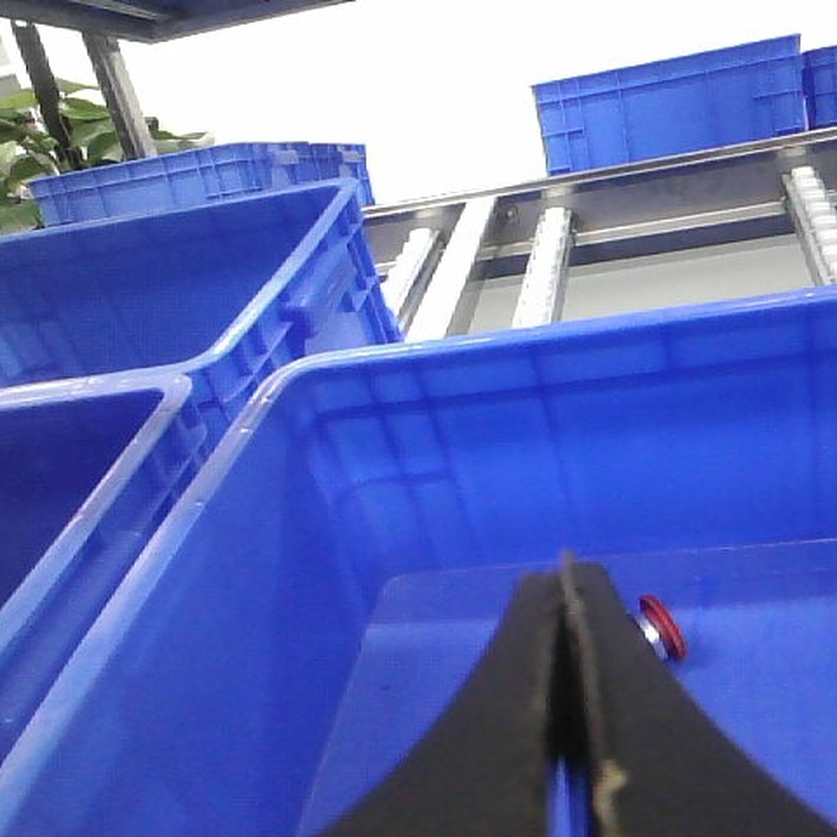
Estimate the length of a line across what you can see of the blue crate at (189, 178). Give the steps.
Actual span ≈ 71.9 cm
Edges: (32, 192), (364, 170)
Apparent span = √((364 - 32)² + (192 - 170)²) = 333 px
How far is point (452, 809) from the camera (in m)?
0.07
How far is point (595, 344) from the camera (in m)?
0.44
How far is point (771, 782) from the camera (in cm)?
6.8
